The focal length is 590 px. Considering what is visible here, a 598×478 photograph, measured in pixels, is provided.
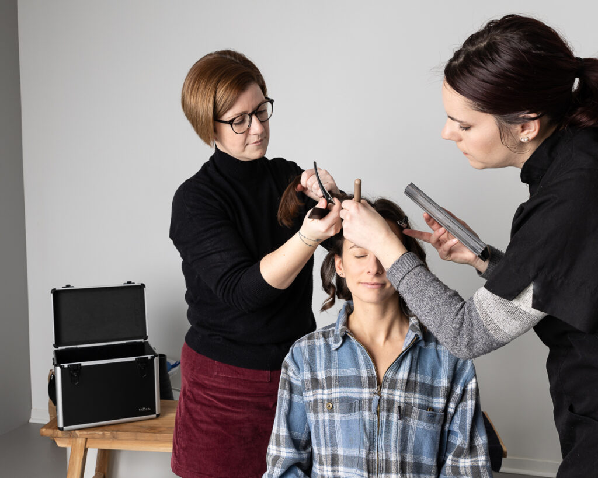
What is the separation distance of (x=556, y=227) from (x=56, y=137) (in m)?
3.15

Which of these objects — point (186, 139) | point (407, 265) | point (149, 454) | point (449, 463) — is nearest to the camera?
point (407, 265)

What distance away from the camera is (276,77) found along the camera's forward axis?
308 centimetres

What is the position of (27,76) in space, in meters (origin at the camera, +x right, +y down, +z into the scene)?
(-1.61, -0.96, 3.50)

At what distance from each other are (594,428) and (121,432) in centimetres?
191

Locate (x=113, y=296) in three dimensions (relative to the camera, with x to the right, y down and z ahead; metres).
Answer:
(-0.87, 0.27, 2.78)

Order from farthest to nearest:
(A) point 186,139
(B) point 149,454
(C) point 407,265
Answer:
1. (A) point 186,139
2. (B) point 149,454
3. (C) point 407,265

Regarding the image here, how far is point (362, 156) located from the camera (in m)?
2.96

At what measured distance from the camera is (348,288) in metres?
1.72

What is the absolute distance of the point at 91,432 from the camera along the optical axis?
2453 mm

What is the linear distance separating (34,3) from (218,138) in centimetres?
250

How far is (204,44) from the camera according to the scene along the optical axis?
3.18 metres

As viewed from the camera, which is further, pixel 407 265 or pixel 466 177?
pixel 466 177

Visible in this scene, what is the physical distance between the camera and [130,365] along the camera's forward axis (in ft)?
8.40

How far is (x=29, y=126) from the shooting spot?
139 inches

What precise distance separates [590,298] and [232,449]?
3.61ft

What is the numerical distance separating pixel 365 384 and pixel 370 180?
1.56m

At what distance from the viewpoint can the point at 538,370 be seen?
114 inches

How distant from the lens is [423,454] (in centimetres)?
149

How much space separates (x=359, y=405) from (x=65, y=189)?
8.54ft

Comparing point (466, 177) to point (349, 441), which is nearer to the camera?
point (349, 441)

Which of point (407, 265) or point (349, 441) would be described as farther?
point (349, 441)

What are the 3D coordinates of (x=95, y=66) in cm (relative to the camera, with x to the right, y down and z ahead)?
(-116, -98, 337)
